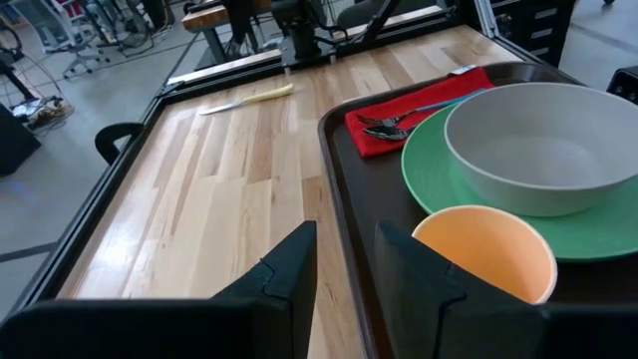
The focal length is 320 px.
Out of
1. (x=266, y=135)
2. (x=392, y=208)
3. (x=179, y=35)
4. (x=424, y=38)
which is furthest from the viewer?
(x=179, y=35)

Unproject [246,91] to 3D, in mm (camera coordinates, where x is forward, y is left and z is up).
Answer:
(737, 170, 208)

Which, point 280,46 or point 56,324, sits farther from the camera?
point 280,46

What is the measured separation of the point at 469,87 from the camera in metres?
0.505

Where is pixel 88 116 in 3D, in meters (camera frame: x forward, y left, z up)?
(3.357, 2.446, 0.692)

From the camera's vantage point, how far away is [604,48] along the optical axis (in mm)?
1989

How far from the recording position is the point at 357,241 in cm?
34.7

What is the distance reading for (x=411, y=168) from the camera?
0.373m

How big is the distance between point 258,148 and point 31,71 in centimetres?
523.5

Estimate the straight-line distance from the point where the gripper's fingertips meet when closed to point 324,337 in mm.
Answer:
212

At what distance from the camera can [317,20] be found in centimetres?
72.1

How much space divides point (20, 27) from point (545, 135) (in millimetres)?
5957

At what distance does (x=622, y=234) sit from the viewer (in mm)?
270

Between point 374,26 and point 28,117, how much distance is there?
415.1cm

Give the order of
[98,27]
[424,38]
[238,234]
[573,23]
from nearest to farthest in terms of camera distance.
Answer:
[238,234]
[424,38]
[573,23]
[98,27]

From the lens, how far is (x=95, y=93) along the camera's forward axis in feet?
12.617

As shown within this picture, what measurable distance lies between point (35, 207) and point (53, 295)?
2.544 meters

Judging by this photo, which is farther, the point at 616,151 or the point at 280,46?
the point at 280,46

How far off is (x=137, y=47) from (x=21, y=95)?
5.925ft

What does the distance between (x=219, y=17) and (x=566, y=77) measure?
153.0cm

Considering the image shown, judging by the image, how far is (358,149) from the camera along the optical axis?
0.461 metres

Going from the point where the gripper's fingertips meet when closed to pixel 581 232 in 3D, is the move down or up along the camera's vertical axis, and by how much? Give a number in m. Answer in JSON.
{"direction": "down", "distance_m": 0.026}

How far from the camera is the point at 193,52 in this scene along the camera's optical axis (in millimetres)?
3940

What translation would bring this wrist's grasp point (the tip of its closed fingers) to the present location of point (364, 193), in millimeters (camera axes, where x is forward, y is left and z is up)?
(293, -44, 4)

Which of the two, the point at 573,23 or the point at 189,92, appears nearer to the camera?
the point at 189,92

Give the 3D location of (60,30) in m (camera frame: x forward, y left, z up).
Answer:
(4.177, 3.409, 1.982)

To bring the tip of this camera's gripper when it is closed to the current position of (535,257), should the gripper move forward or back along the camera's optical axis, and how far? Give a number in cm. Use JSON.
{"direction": "forward", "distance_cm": 10.5}
